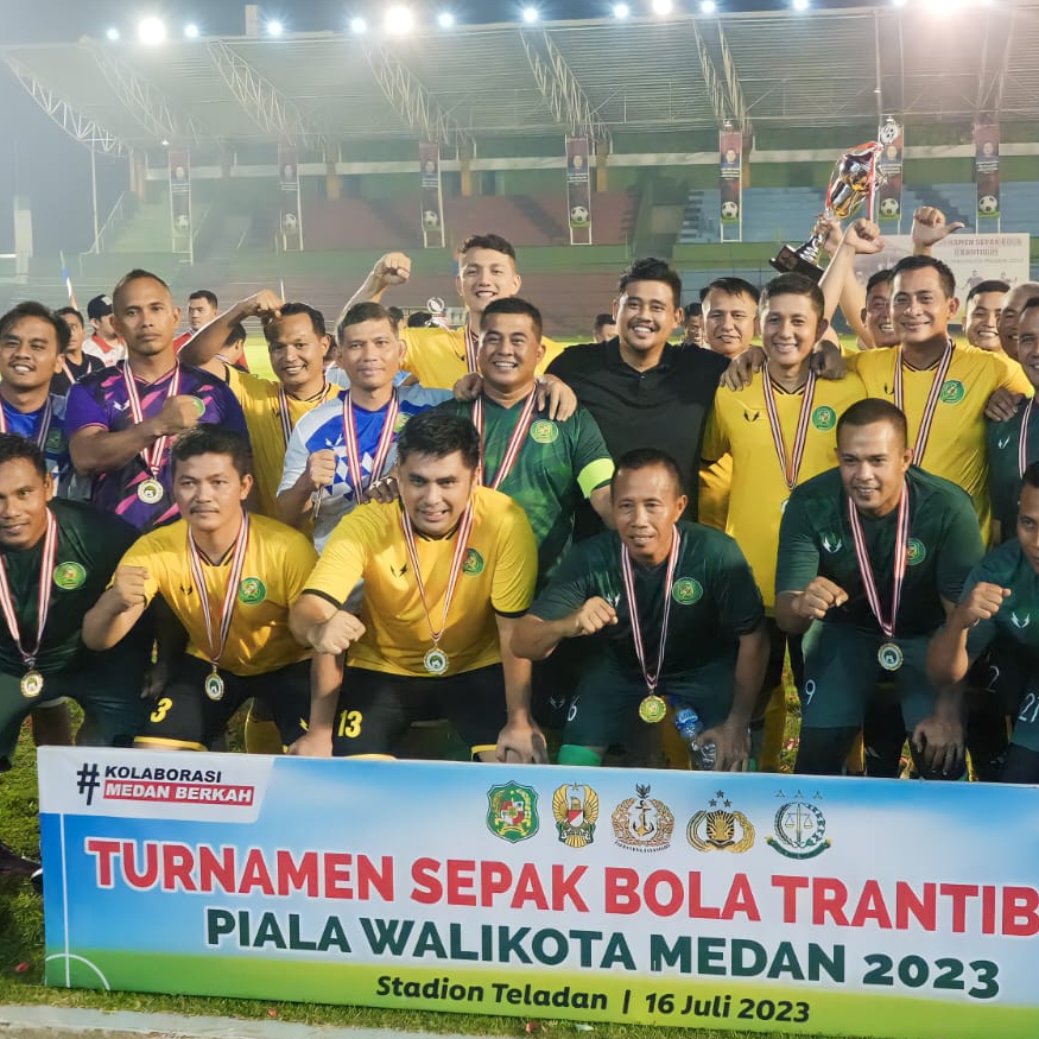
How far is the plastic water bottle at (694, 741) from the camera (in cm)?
460.2
